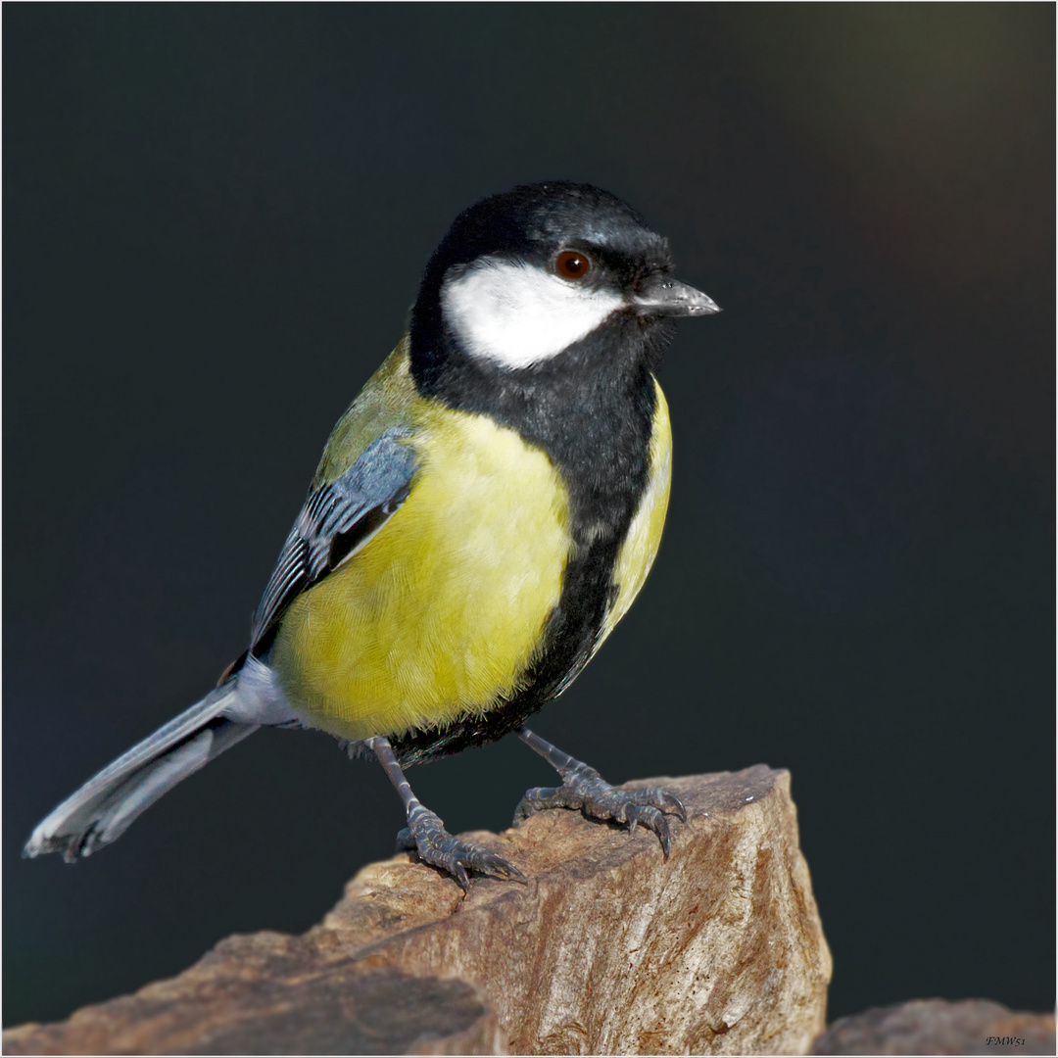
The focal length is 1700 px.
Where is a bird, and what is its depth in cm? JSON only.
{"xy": [462, 529], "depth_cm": 24.2}
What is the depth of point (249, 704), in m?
0.280
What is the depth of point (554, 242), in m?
0.242
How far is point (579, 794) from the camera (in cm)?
27.5
